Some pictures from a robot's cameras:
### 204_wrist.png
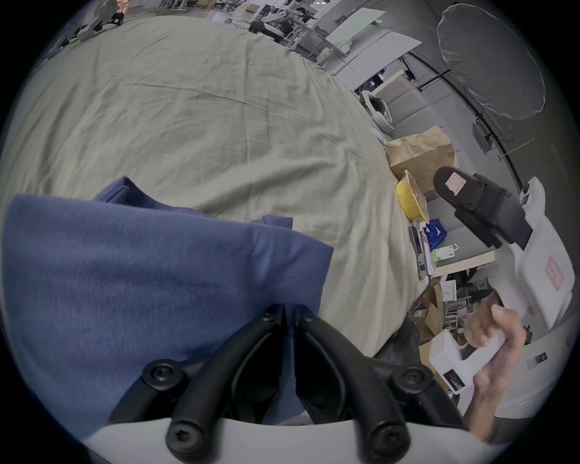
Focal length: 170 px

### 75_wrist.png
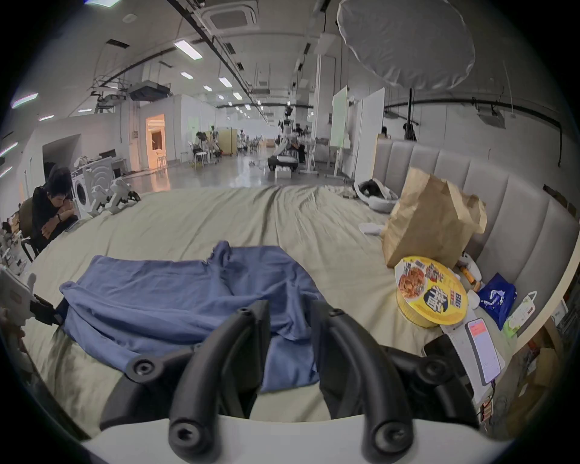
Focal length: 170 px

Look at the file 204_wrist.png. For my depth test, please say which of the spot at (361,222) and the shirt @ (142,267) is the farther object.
the spot at (361,222)
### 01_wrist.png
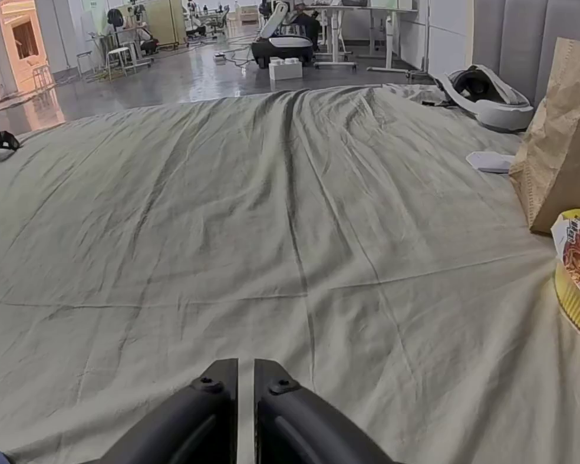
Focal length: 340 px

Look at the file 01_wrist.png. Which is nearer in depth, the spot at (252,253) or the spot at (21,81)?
the spot at (252,253)
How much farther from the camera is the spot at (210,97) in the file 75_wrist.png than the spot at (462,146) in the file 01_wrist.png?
4.560 m
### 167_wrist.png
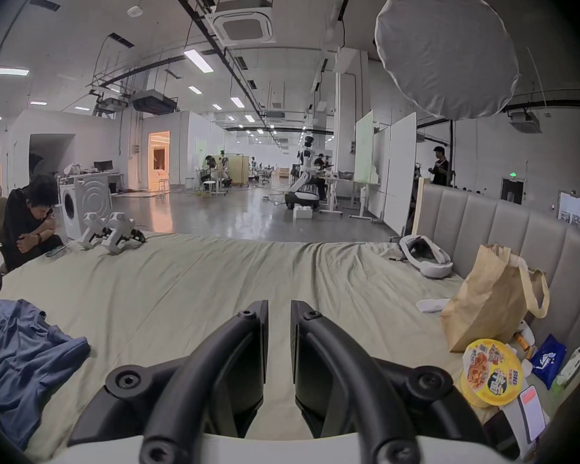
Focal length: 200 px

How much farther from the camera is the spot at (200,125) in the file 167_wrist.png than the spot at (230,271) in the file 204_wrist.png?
5.870 m
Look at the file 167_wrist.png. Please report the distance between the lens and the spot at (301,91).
6.157 m
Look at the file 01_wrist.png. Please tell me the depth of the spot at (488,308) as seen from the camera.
0.292 m
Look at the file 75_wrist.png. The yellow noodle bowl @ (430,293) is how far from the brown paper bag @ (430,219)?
0.152 m
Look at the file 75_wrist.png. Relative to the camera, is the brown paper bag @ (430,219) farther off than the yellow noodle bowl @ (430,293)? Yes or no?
yes
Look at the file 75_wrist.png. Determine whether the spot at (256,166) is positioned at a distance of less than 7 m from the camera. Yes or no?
yes
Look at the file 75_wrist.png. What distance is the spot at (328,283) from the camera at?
0.337 m
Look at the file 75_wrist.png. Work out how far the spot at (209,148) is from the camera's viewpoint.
5.119 m
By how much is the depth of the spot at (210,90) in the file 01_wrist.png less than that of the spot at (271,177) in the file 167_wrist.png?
3.378 m
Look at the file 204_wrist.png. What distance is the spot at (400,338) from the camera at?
0.240 m
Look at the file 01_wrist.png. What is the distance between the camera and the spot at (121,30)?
4.589 m
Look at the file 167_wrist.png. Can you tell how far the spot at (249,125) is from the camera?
6.449 m
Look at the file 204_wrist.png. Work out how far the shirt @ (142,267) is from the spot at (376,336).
0.274 m
